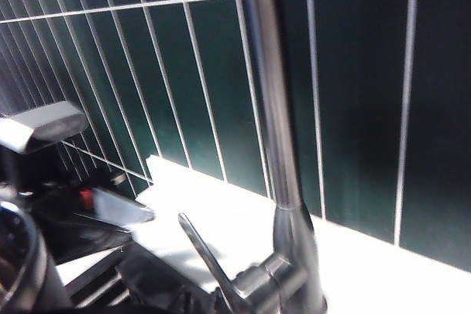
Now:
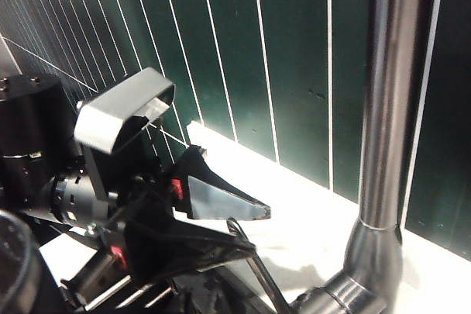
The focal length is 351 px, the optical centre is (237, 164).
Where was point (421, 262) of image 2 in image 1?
[340, 247]
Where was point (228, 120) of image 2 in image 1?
[182, 150]
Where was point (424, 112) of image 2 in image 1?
[319, 124]
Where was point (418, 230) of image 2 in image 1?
[335, 220]
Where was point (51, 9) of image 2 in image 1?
[16, 67]
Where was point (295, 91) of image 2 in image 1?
[231, 119]
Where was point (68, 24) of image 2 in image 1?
[33, 79]
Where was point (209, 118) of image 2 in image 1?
[166, 151]
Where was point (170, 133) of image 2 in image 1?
[133, 171]
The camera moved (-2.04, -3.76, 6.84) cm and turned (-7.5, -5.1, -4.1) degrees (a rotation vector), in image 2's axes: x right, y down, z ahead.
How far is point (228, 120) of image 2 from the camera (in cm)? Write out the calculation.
In image 1: (182, 150)
Lens distortion: small
Without the rotation = (182, 150) rotated by (7.5, 5.1, 4.1) degrees = (216, 101)
Shift in y = 101 - 120 = -19 px
Pixels from centre = 101 - 164 = -63 px
Depth = (focal length * move down - pixels from centre * move ahead) / shift = (351 * (-3.76) - (-63) * 6.84) / (-19) = (-1319.76 - (-430.92)) / (-19) = -888.84 / (-19) = 46.8 cm
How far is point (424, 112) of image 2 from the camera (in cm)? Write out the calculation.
In image 1: (319, 124)
Lens distortion: small
Without the rotation = (319, 124) rotated by (7.5, 5.1, 4.1) degrees = (360, 82)
Shift in x = 360 - 424 = -64 px
Pixels from centre = 360 - 237 = 123 px
Depth = (focal length * move right - pixels from centre * move ahead) / shift = (351 * (-2.04) - 123 * 6.84) / (-64) = (-716.04 - 841.32) / (-64) = -1557.36 / (-64) = 24.3 cm
